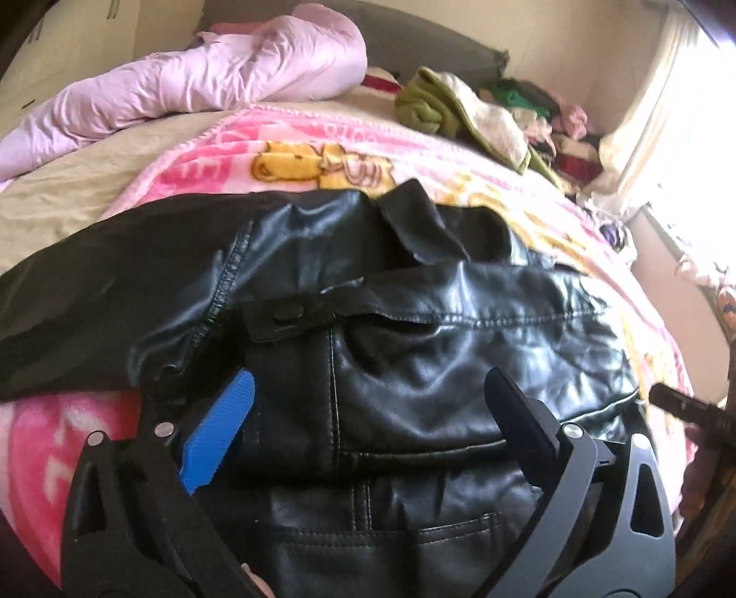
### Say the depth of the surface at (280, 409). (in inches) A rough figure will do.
4 in

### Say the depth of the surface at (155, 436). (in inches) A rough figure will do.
2 in

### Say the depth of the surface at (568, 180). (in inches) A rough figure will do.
55 in

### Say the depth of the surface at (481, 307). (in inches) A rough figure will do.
8 in

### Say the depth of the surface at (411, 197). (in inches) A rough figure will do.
11 in

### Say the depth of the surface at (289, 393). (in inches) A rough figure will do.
5 in

